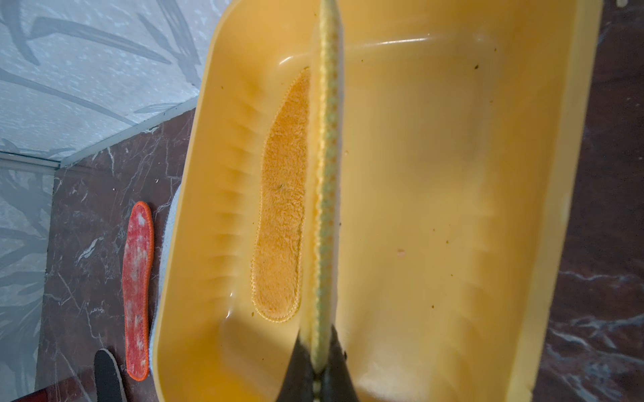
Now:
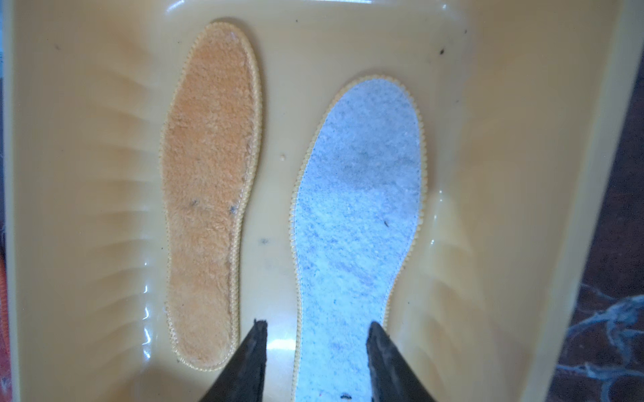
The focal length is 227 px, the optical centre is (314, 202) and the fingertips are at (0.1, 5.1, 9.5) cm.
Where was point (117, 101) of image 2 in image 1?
[243, 120]
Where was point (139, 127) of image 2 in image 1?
[252, 137]
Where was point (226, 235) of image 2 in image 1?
[300, 208]
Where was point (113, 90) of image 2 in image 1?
[242, 113]
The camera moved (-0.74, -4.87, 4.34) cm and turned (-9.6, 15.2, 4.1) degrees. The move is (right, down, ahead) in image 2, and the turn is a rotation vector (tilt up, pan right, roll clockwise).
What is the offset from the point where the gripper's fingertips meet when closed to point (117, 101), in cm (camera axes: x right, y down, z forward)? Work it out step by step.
Match in image 1: (243, 120)
Lens distortion: small, but non-square pixels can throw off triangulation
Estimated depth ≈ 15.1 cm
Right of the camera ≈ -13.1 cm
Down from the camera ≈ -6.3 cm
From the fingertips = (right, down, depth) − fingertips = (-13.1, -6.3, 15.1) − (0.1, 5.1, 9.5) = (-13.2, -11.4, 5.6) cm
Between the fingers? no
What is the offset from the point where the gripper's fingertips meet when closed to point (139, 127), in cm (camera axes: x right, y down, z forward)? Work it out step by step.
Match in image 1: (252, 137)
Lens distortion: small
Corrected for the turn = (252, 137) rotated by (9.6, -15.2, -4.1) degrees = (166, 90)
Disparity in y = 90 − 127 = -37 px
Pixels from centre = 90 − 202 = -112 px
Depth = (focal length × move down − pixels from centre × move ahead) / disparity = (227 × (-4.87) − (-112) × 4.34) / (-37) = (-1105.49 − (-486.08)) / (-37) = -619.41 / (-37) = 16.7 cm
Right of the camera ≈ -12.8 cm
Down from the camera ≈ -5.1 cm
From the fingertips = (right, down, depth) − fingertips = (-12.8, -5.1, 16.7) − (0.1, 5.1, 9.5) = (-12.9, -10.2, 7.2) cm
Between the fingers? no
